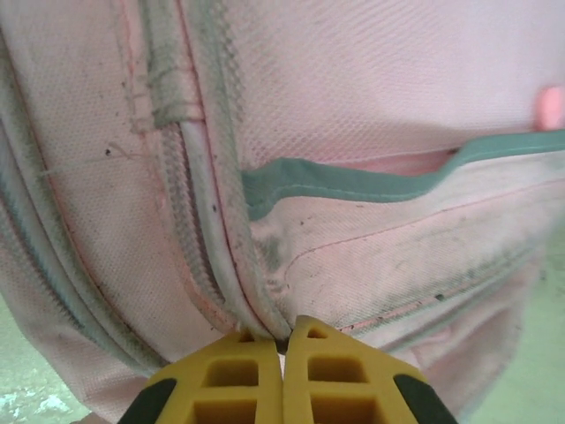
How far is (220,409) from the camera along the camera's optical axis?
0.197 feet

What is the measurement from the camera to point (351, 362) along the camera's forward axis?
0.07 m

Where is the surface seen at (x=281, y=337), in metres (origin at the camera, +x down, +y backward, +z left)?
(0.029, -0.081, 0.000)

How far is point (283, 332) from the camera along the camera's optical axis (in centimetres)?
8.2

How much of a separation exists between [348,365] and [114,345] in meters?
0.06

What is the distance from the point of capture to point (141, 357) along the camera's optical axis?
0.313ft

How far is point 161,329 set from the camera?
0.317ft

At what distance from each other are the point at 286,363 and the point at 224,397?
1.5 centimetres

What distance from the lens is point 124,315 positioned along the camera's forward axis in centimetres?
9.3

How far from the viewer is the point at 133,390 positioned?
10.2 cm

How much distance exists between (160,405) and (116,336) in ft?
0.14

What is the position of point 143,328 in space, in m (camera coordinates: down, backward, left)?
(0.032, -0.095, 0.038)

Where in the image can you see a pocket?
[371,181]

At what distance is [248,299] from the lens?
82 millimetres
